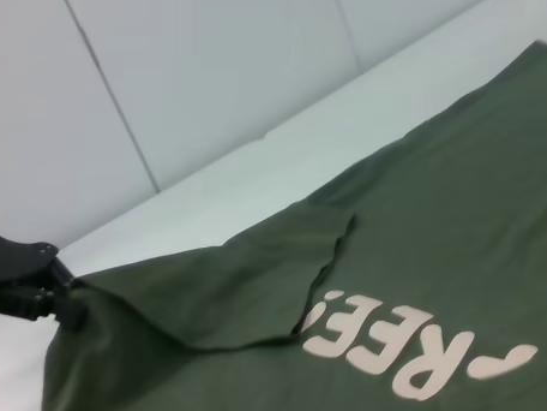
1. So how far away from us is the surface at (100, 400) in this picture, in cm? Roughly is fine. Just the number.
49
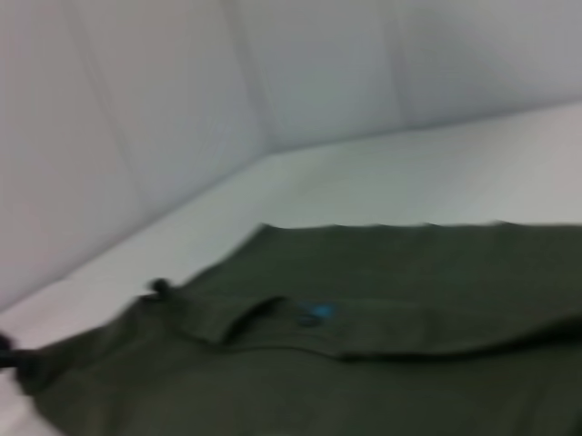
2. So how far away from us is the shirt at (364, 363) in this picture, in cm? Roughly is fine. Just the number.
43
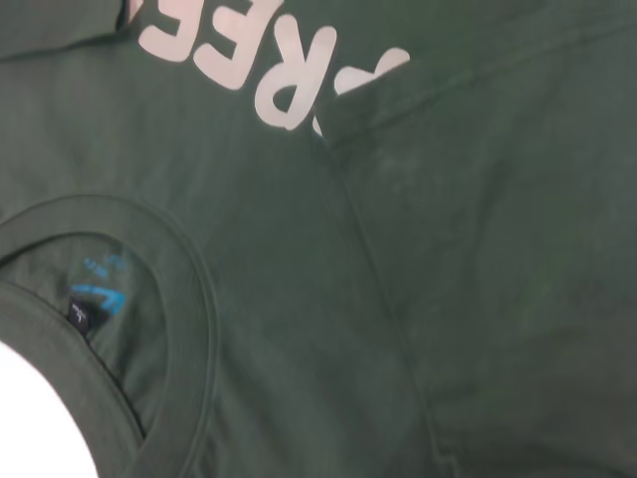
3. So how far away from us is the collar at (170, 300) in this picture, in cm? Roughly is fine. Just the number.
28
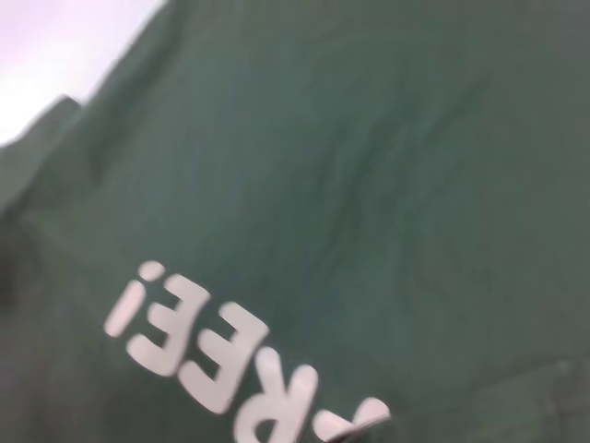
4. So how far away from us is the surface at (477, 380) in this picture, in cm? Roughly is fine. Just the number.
25
